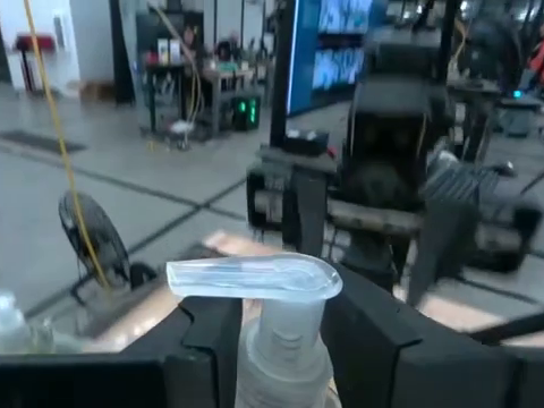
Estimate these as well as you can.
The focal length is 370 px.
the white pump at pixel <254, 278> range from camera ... 0.090m
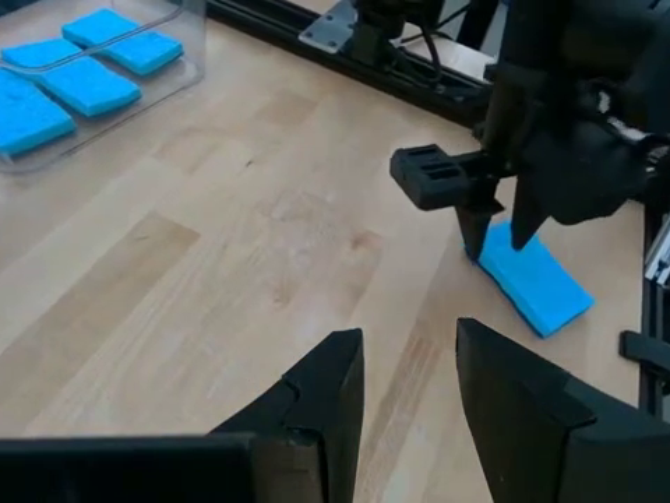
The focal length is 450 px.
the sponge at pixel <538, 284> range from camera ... 0.371m
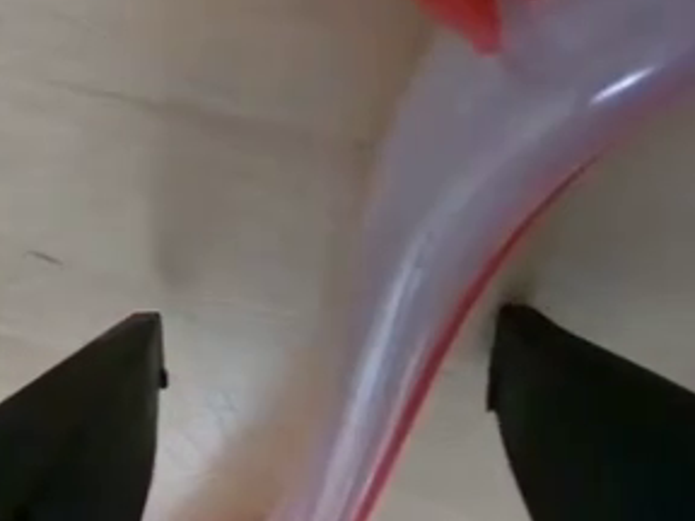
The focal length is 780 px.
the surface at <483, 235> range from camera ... 0.089m
